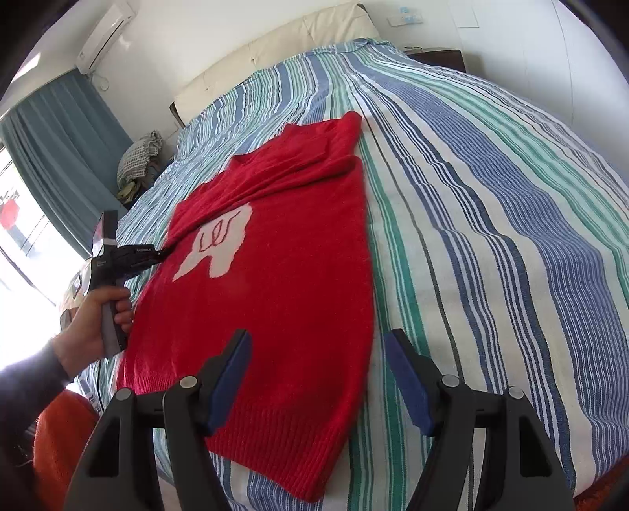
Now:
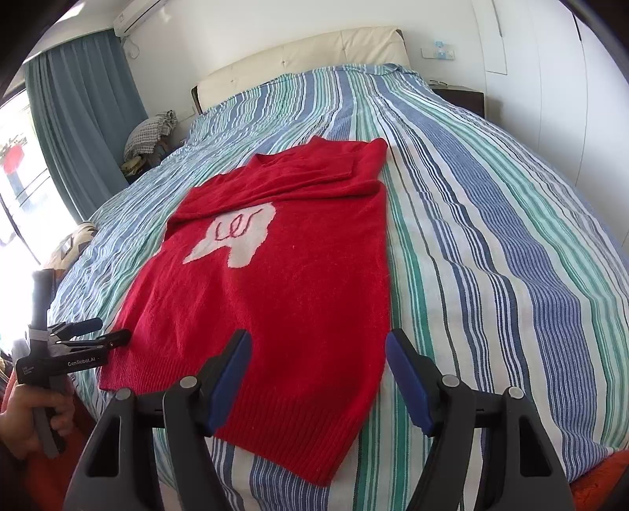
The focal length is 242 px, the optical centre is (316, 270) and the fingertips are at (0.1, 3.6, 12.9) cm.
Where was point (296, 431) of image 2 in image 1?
[282, 443]
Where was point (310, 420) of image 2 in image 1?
[295, 431]
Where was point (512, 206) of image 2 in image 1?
[504, 153]
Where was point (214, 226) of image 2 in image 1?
[199, 238]
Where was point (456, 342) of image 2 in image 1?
[455, 327]
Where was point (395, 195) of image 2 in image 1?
[373, 167]
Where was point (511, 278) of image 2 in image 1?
[514, 237]
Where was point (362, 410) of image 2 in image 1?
[347, 418]
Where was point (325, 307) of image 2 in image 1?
[303, 305]
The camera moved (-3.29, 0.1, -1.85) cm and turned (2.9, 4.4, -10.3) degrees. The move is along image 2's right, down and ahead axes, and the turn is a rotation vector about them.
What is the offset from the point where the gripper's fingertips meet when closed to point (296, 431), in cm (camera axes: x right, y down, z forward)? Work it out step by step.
Match in image 1: (282, 443)
Lens distortion: too large to triangulate
Depth by eye ≈ 12.2 cm
Right of the camera ≈ -1.2 cm
Down from the camera ≈ 9.7 cm
Offset = (right, down, depth) − fingertips = (-1.2, 9.7, 12.2) − (0.1, 3.6, 12.9) = (-1.3, 6.1, -0.7) cm
Would the fingertips close on that exact spot? no
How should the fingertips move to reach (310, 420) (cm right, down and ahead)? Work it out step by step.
Match in image 1: (295, 431)
Lens distortion: too large to triangulate
Depth by eye ≈ 12.5 cm
Right of the camera ≈ -0.3 cm
Down from the camera ≈ 9.0 cm
Offset = (right, down, depth) − fingertips = (-0.3, 9.0, 12.5) − (0.1, 3.6, 12.9) = (-0.4, 5.4, -0.4) cm
Would the fingertips close on that exact spot? no
